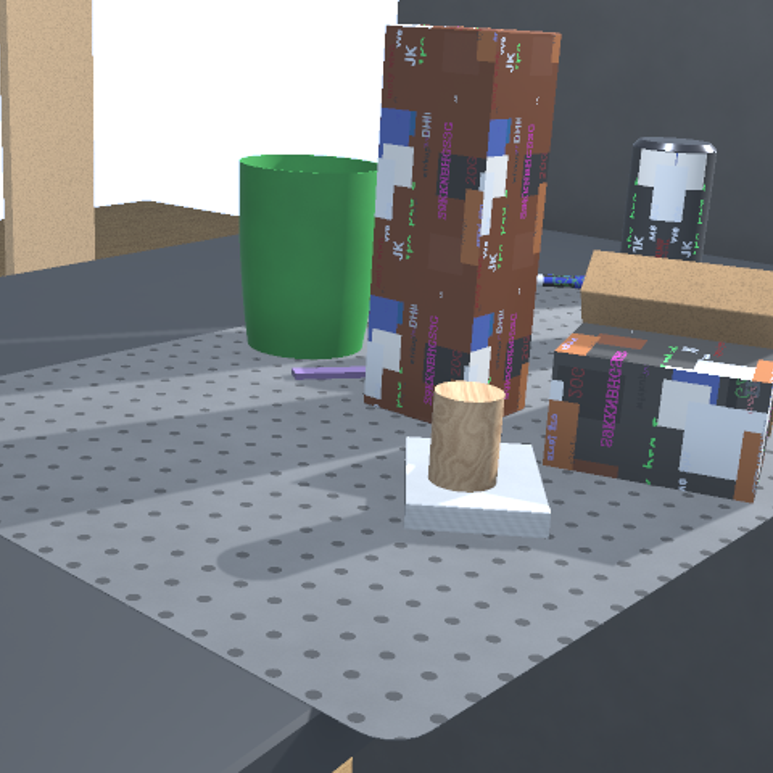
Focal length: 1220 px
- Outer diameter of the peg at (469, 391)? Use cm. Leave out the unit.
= 3.0
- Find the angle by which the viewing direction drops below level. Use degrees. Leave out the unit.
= 17
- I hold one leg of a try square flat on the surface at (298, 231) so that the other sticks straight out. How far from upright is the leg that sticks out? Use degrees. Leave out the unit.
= 88
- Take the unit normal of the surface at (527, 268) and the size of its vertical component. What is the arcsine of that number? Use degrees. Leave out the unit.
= 0
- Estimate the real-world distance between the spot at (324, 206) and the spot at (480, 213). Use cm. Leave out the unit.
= 14.1
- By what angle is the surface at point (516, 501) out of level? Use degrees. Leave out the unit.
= 0
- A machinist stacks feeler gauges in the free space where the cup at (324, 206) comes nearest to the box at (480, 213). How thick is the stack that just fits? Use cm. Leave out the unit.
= 6.0
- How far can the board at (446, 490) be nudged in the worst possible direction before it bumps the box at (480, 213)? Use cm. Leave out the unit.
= 4.2
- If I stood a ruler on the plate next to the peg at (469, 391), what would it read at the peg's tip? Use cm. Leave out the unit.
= 4.0
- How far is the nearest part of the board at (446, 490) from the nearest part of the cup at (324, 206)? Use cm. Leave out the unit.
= 16.9
